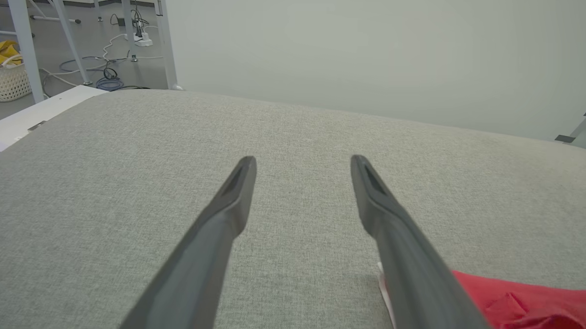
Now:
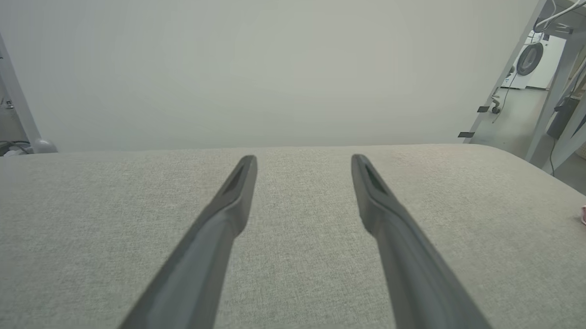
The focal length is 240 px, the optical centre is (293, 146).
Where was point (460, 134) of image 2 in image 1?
[558, 137]
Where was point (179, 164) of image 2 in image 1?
[304, 113]
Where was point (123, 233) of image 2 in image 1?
[280, 150]
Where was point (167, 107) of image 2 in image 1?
[276, 70]
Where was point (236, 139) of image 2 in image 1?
[327, 106]
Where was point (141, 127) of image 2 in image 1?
[253, 85]
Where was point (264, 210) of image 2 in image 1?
[378, 156]
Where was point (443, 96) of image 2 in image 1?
[549, 92]
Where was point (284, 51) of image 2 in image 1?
[391, 28]
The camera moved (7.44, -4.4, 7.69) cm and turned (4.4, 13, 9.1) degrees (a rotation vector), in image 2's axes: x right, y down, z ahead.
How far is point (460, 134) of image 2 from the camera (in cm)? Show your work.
Same point in image 1: (558, 137)
Lens distortion: too large to triangulate
Estimated depth ≈ 79.0 cm
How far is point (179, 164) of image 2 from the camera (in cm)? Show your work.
Same point in image 1: (304, 113)
Lens distortion: small
Corrected for the turn = (304, 113) rotated by (-4.4, -13, -9.1) degrees = (245, 134)
Parallax in x = 245 − 179 = 66 px
Pixels from centre = 245 − 293 = -48 px
Depth = (focal length × move right − pixels from centre × move ahead) ÷ parallax = (240 × 7.44 − (-48) × 7.69) ÷ 66 = (1785.6 − (-369.12)) ÷ 66 = 2154.72 ÷ 66 = 32.6 cm
